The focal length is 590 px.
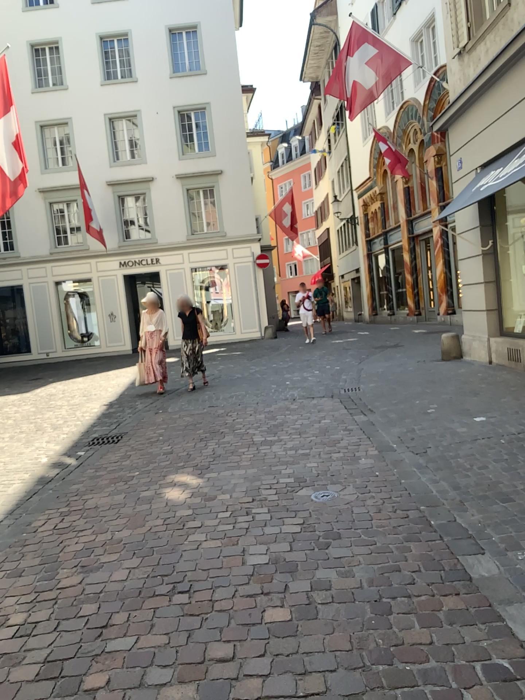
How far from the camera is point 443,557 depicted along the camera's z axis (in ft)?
9.47

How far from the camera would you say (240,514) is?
3.68 metres

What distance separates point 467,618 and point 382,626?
1.13 ft

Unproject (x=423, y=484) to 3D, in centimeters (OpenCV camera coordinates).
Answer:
(108, 92, 396)

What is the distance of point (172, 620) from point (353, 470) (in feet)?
7.20

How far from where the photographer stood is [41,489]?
4.88 m

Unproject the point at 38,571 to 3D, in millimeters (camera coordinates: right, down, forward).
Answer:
(-1218, 1209, 3180)

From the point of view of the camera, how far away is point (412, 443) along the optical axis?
4.93 metres

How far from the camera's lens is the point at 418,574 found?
273 centimetres

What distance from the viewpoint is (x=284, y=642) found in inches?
89.0

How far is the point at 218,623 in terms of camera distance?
95.5 inches

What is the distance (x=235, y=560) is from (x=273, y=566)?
0.71 feet

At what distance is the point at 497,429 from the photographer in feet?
16.3

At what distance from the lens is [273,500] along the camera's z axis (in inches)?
153

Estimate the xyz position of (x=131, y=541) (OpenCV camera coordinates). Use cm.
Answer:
(-76, 112, 340)
